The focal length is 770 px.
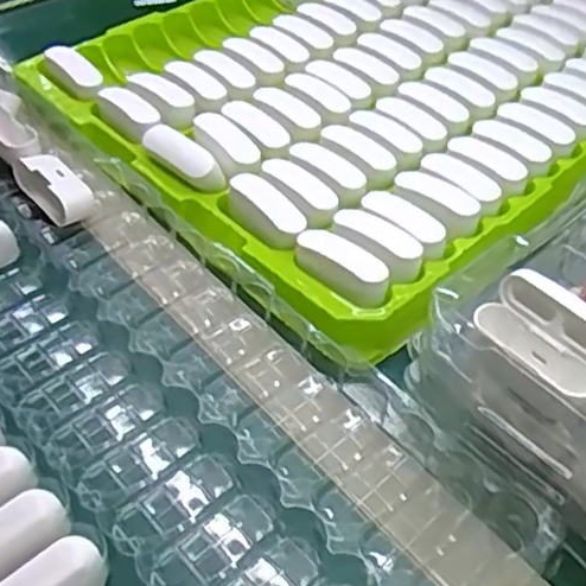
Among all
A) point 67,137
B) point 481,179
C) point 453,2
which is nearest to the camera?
point 481,179

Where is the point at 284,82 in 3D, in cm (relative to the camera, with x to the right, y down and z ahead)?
(-0.7, -16.7, 60.6)

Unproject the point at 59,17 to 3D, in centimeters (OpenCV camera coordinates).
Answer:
(-24.8, -29.5, 82.9)

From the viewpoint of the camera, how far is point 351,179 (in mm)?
524

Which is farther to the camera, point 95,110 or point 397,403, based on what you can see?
point 95,110

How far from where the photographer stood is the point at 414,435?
41.4cm

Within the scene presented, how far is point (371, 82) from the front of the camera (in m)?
0.61

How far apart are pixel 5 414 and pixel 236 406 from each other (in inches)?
4.61

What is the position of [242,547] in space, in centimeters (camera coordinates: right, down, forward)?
(-2.4, 12.2, 37.8)

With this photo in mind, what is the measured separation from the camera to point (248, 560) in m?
0.37

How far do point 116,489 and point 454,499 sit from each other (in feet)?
0.56

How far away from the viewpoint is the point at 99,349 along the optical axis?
0.46m

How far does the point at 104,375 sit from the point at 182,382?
4.8 centimetres

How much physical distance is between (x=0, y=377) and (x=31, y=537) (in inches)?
4.44

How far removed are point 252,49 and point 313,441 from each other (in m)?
0.36

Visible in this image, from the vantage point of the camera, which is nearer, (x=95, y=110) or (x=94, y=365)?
(x=94, y=365)

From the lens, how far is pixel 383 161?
539mm

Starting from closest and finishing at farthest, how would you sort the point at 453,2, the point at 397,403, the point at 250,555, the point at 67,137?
the point at 250,555, the point at 397,403, the point at 67,137, the point at 453,2

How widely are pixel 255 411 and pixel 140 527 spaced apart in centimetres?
8.4

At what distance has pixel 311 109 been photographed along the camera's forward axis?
0.58 m

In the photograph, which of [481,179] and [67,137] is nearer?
[481,179]

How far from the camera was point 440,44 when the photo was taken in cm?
64.6

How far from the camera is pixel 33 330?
0.47 meters
